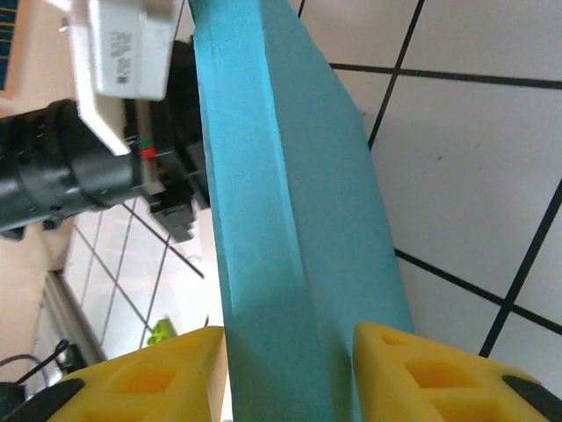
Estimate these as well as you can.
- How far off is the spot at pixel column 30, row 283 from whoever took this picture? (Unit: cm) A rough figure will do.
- roughly 68 cm
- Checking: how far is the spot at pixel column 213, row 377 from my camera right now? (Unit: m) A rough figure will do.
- roughly 0.08 m
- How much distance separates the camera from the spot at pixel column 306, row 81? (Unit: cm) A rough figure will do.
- roughly 14 cm
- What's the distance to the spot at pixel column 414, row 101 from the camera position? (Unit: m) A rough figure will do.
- roughly 0.20 m
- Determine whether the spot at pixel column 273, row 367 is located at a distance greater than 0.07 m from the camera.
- yes
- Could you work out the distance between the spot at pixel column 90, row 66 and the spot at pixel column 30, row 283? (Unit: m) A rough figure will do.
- roughly 0.74 m
